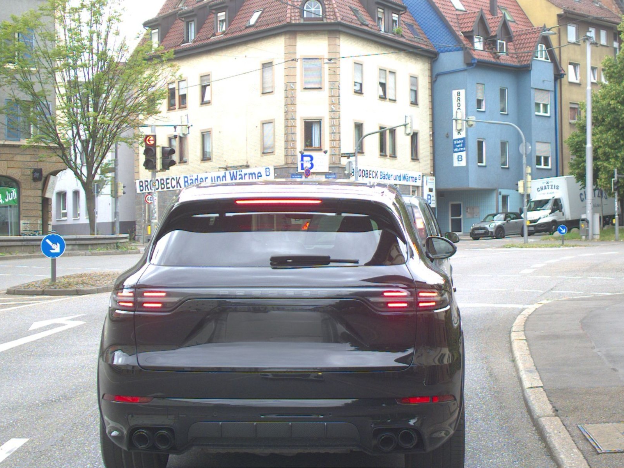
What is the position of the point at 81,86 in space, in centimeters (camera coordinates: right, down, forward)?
(-903, -574, 5233)

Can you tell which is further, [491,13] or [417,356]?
[491,13]

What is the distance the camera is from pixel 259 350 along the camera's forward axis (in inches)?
257

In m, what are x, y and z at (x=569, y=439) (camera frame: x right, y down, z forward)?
(1.61, 1.28, 8.40)

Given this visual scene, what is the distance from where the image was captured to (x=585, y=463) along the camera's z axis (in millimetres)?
7732

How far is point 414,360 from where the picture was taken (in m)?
6.55

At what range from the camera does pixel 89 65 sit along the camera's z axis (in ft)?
167

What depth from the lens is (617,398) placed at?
9.67 m

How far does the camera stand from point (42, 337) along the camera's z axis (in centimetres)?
1484

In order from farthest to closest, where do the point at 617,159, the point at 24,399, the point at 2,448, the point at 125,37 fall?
the point at 617,159 → the point at 125,37 → the point at 24,399 → the point at 2,448

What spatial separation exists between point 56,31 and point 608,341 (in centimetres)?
4865

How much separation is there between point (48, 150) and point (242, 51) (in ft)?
61.2

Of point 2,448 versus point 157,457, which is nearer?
point 157,457

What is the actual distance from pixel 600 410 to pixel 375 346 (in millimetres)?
3157

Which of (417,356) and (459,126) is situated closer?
(417,356)

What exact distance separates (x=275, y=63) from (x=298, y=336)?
6610cm

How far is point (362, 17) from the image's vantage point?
71.6 metres

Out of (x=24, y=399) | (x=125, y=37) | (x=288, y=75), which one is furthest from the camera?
(x=288, y=75)

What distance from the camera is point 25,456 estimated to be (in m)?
8.09

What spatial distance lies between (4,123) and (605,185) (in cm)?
3783

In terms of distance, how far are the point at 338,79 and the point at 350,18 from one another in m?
3.24

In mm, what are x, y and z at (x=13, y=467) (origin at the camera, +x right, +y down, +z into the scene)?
(-1739, 1350, 7772)

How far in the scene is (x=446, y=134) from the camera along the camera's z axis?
79796mm
